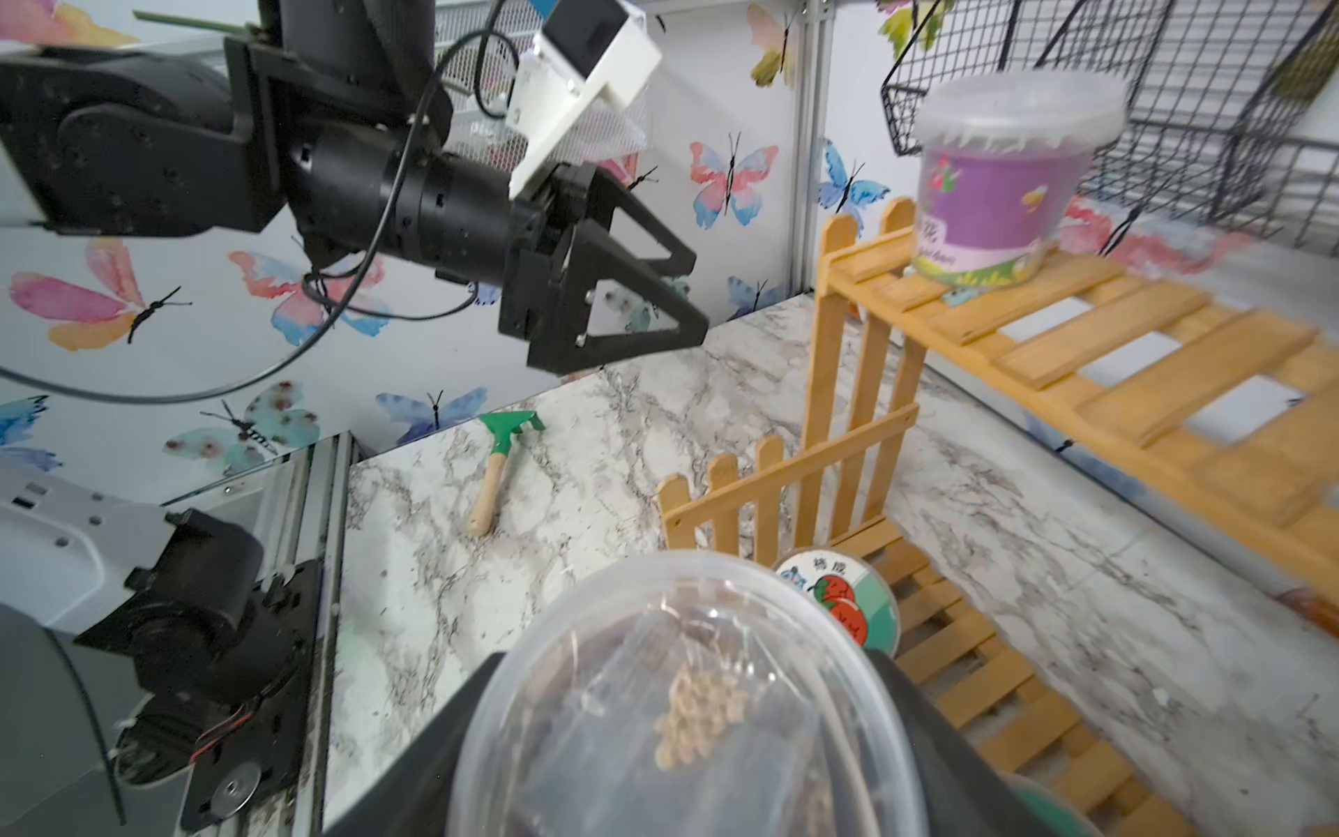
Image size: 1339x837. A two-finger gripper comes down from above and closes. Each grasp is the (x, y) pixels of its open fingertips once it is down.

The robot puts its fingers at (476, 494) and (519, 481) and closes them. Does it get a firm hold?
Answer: Yes

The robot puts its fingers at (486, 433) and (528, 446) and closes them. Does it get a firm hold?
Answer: Yes

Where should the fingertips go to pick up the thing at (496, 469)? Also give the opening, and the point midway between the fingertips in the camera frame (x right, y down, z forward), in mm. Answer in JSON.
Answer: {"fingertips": [[481, 440], [518, 462]], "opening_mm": 72, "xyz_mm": [-209, 40, 564]}

